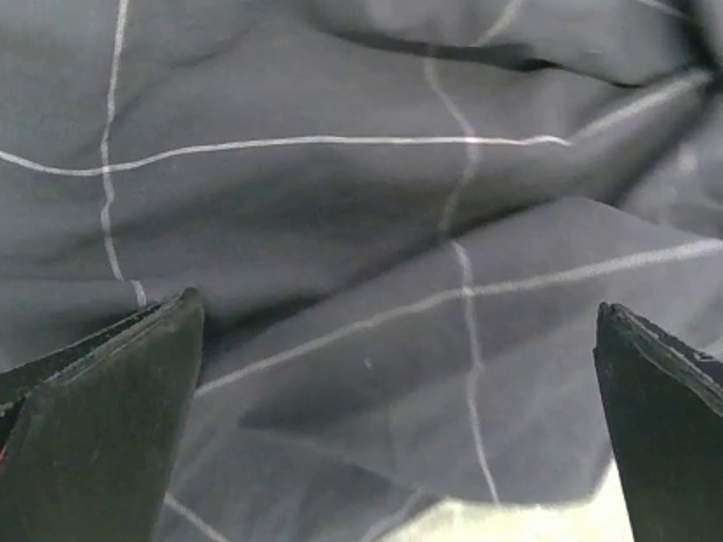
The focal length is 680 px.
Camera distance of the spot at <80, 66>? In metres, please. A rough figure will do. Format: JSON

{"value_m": 0.15}

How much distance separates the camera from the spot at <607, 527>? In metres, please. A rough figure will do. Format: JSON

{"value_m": 0.27}

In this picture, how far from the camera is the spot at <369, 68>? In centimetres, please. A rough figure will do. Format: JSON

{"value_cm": 17}

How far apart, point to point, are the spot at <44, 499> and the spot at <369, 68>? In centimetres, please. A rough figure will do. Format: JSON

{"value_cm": 12}

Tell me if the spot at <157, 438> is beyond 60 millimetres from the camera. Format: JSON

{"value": true}

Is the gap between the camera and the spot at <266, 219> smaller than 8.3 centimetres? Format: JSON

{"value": false}

